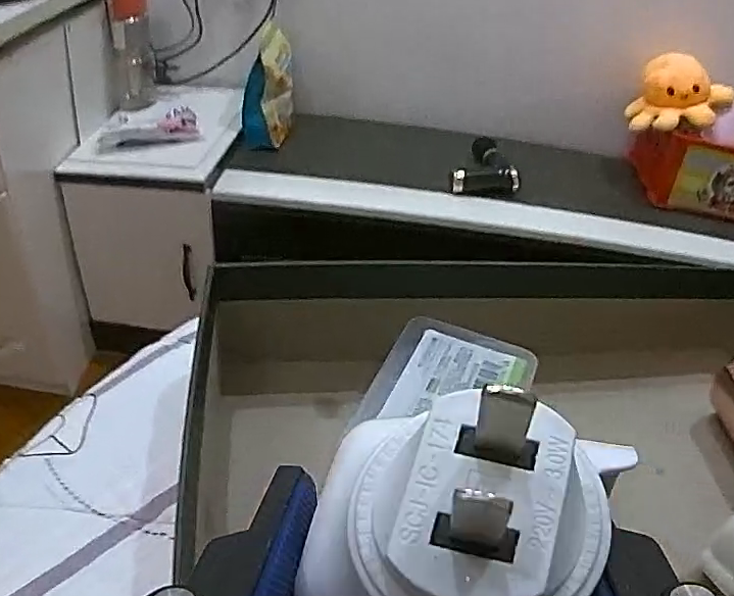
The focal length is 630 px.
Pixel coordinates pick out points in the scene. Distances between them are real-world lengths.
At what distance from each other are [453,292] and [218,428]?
11.7cm

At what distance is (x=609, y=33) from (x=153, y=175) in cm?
90.9

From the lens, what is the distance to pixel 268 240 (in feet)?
3.522

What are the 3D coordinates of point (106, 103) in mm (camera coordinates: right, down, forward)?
(-531, -392, 1155)

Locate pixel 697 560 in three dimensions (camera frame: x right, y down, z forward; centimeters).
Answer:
(13.3, 10.7, 21.4)

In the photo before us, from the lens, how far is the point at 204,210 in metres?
1.036

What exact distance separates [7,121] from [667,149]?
1.149 meters

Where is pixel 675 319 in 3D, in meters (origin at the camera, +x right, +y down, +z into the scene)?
(0.158, 0.011, 0.296)

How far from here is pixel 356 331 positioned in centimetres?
27.7

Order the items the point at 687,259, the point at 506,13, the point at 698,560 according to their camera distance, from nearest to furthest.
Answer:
1. the point at 698,560
2. the point at 687,259
3. the point at 506,13

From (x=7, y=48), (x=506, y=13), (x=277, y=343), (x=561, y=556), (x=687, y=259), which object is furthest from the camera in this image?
(x=506, y=13)

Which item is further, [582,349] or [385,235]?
[385,235]

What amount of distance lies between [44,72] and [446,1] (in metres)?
0.757

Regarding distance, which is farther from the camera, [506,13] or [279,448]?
[506,13]

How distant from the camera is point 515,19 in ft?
3.725

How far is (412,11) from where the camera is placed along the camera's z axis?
1.152m

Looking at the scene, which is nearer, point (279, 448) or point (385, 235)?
point (279, 448)

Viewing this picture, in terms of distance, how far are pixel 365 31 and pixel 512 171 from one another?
42.8cm

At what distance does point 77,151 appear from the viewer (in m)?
1.056

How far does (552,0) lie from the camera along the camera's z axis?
110.2cm

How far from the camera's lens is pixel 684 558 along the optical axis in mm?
215

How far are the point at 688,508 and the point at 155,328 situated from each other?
3.736 ft

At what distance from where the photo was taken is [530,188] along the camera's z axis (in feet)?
3.648
